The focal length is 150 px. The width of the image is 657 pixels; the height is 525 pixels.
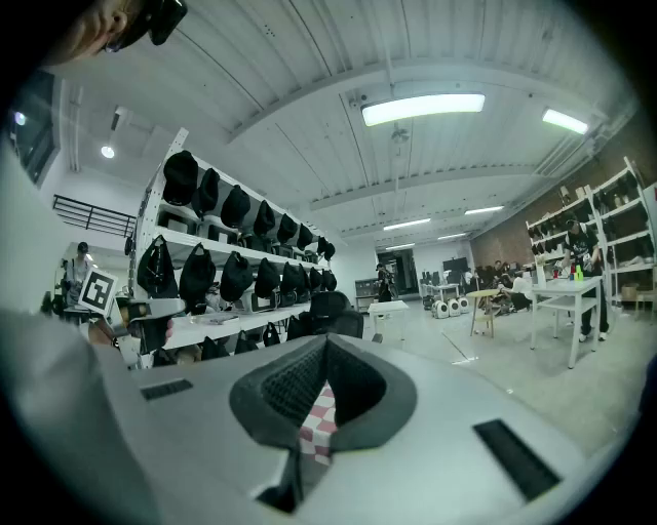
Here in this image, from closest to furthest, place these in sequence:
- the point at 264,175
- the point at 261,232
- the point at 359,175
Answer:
the point at 261,232
the point at 264,175
the point at 359,175

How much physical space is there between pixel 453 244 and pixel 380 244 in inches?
95.86

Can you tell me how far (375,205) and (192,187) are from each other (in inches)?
133.64

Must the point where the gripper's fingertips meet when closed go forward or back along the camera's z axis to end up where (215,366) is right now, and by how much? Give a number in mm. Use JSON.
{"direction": "back", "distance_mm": 51}

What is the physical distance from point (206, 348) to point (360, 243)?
474.8 cm

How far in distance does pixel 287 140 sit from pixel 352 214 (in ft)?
8.003

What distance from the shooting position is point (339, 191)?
8.959 ft

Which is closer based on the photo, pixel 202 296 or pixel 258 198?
pixel 202 296

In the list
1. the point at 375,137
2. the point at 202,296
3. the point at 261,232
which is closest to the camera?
the point at 202,296

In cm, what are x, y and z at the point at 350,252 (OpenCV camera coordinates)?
(74.9, -24.4, 499.5)

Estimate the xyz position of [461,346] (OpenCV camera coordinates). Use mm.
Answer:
(1995, 1283, 1699)

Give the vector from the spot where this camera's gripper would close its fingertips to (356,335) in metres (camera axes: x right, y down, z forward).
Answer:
(0.208, 0.469, 0.888)

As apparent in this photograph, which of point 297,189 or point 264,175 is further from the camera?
point 297,189

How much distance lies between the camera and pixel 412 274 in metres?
4.681

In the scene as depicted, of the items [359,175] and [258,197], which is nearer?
[258,197]

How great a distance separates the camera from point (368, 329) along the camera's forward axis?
140.32 inches

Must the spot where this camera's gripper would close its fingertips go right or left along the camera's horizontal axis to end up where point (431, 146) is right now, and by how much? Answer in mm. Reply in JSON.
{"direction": "right", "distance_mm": 1457}

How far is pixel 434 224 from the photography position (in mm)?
4033

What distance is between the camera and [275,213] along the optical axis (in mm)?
1227

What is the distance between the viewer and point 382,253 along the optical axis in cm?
505.2

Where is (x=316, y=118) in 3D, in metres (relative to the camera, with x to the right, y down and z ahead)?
(-0.115, -1.503, 1.296)

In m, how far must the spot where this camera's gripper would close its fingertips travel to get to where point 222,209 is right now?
0.912

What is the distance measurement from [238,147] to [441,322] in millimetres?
4831

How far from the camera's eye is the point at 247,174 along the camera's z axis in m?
1.978

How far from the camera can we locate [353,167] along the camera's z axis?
2127 millimetres

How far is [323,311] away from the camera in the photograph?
103.6cm

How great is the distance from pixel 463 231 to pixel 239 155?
5.872 m
